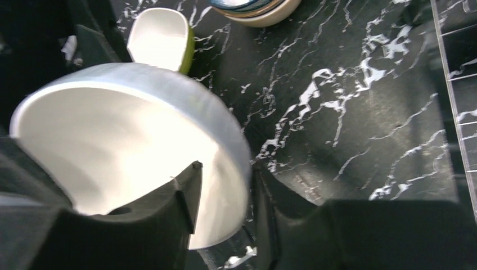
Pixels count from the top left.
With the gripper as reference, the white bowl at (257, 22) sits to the right.
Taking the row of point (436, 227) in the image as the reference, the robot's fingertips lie above it.
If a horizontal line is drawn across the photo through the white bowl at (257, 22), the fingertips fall below it.
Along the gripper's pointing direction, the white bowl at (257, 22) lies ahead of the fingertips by 182 mm.
